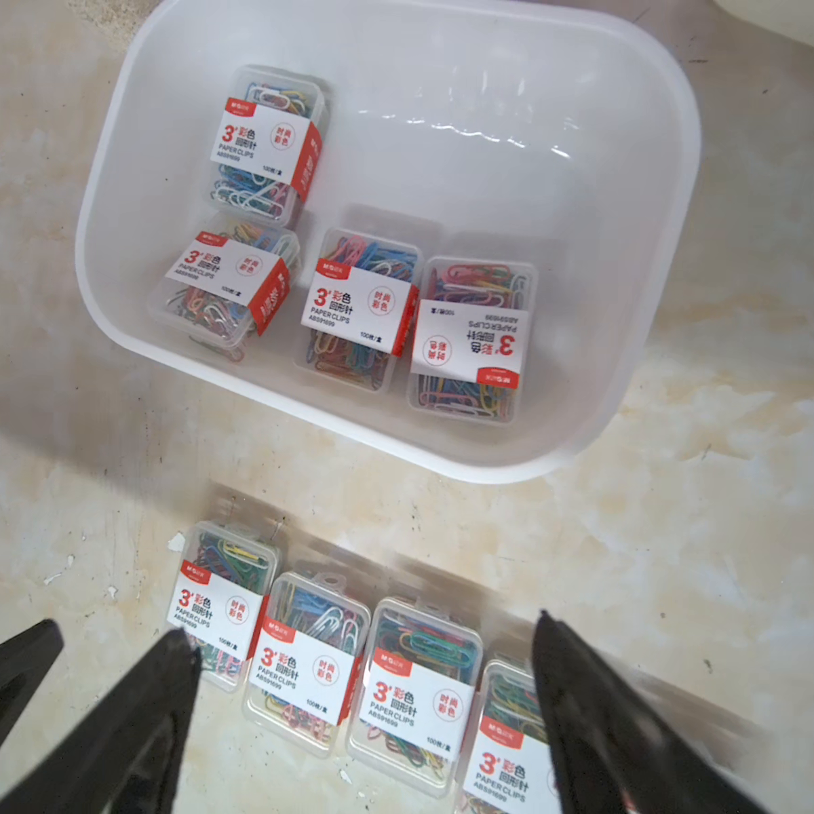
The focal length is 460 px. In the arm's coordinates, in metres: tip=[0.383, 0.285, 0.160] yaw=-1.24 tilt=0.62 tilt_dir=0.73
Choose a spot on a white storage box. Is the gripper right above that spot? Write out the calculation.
White storage box: at (512, 142)
Where the gripper would land: (443, 532)
Offset right in the picture ≈ 0.038 m
Offset up in the picture ≈ 0.184 m
Picture right, in the arm's axes = (cos(yaw), sin(yaw)) = (cos(-1.24), sin(-1.24)) = (0.325, -0.946)
Picture up, in the arm's axes = (-sin(yaw), cos(yaw)) = (0.946, 0.325)
Move = offset right * picture right + offset up * picture up = 0.038 * (0.325, -0.946) + 0.184 * (0.946, 0.325) = (0.186, 0.024) m
New position = tip + move = (0.383, 0.285) + (0.186, 0.024) = (0.569, 0.309) m
Length of the move = sqrt(0.186^2 + 0.024^2) = 0.188 m
Lined up (within 0.02 m)? 0.188 >= 0.02, so no
